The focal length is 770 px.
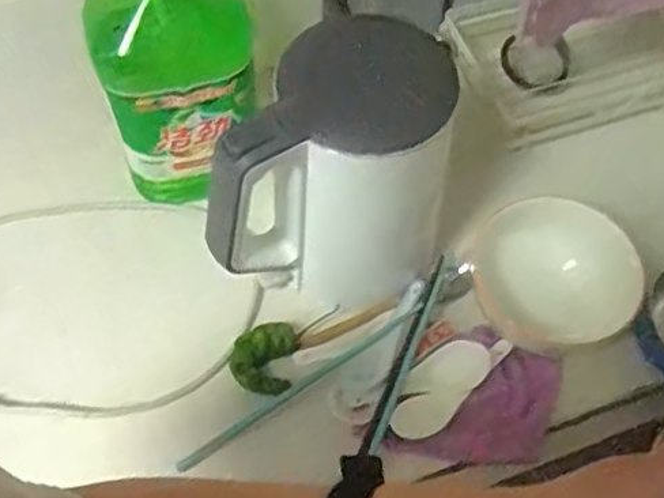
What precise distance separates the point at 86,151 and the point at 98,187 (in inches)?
1.70

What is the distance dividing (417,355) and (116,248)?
30.5 centimetres

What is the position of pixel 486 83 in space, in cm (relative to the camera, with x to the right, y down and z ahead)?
(17.4, -18.6, 86.0)

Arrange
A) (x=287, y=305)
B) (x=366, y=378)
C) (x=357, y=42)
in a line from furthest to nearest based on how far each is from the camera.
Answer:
1. (x=287, y=305)
2. (x=366, y=378)
3. (x=357, y=42)

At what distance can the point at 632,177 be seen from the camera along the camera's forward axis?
0.815 m

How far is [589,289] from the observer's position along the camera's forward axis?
650mm

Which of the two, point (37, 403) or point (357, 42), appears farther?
point (37, 403)

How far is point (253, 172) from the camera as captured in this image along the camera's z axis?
1.699 ft

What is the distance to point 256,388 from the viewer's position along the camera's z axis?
0.649 meters

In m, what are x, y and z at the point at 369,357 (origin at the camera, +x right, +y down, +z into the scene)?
(0.031, 0.090, 0.641)

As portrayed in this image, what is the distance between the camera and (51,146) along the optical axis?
30.72 inches

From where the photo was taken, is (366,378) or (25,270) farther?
(25,270)

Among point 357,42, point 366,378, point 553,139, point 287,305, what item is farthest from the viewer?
point 553,139

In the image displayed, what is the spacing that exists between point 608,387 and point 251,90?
397 mm

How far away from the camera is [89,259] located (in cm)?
73.7

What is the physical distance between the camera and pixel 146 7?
23.49 inches

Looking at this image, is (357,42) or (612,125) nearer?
(357,42)

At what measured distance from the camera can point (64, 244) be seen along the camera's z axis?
0.741m

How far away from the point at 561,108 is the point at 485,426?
14.80 inches

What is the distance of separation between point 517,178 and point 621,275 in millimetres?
190

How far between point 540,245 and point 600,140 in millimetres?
208

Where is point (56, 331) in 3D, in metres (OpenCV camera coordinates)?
(-0.248, 0.074, 0.703)

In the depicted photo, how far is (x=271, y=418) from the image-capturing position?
628 mm
